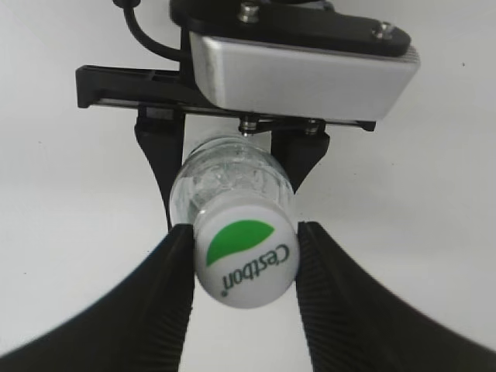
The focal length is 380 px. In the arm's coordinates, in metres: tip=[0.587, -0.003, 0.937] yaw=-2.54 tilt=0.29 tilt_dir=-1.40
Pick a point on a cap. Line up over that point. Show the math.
Cap: pixel (246, 264)
Where the gripper would land: (246, 251)
Offset right in the image ≈ -0.002 m
Offset up in the image ≈ 0.001 m
Image right, in the arm's axes = (cos(yaw), sin(yaw)) = (cos(-2.54), sin(-2.54)) = (-0.824, -0.566)
Image up, in the arm's axes = (-sin(yaw), cos(yaw)) = (0.566, -0.824)
Move = offset right × image right + offset up × image up = -0.002 × (-0.824, -0.566) + 0.001 × (0.566, -0.824) = (0.002, 0.000) m
Target = tip + move = (0.587, -0.003) + (0.002, 0.000) = (0.589, -0.003) m
Length of the move = √(0.002² + 0.000²) = 0.002 m
Lined up to begin with (within 0.02 m)? 0.002 < 0.02, so yes
